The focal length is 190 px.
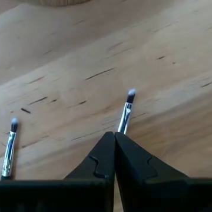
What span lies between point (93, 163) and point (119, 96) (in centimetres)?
6.4

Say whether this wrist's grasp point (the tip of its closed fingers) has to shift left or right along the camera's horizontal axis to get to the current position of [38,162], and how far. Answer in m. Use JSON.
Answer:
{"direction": "left", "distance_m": 0.053}

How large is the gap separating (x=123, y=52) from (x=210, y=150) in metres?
0.083

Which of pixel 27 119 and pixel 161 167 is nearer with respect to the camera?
pixel 161 167

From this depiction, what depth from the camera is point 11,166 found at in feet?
0.431

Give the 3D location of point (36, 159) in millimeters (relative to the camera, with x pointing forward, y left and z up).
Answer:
(130, 48, -37)

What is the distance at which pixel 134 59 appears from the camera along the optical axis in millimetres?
123

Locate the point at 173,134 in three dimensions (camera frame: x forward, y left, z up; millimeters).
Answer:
(124, -43, -19)

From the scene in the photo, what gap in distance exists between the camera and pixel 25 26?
0.414 feet

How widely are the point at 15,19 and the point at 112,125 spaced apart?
0.097m

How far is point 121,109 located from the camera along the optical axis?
125mm

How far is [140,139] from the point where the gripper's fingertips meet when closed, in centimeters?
2.3

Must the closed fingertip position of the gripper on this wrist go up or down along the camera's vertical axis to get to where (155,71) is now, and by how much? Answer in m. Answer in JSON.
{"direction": "up", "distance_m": 0.041}

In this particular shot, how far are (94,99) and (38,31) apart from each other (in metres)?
0.059

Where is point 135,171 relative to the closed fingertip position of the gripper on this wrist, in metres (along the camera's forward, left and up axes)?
(-0.044, -0.004, -0.004)

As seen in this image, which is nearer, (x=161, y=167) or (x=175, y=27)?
(x=161, y=167)

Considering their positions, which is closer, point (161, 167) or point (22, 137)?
point (161, 167)

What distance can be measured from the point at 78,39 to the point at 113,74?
0.106 ft

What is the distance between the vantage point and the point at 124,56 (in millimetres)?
123

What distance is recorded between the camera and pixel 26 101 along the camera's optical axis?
12.9 centimetres

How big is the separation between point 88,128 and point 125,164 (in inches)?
2.11

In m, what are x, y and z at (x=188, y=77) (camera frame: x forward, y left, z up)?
(0.122, -0.052, 0.018)

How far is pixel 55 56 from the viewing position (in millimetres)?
126

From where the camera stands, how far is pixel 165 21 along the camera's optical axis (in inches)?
4.75

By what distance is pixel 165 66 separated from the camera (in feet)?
0.401
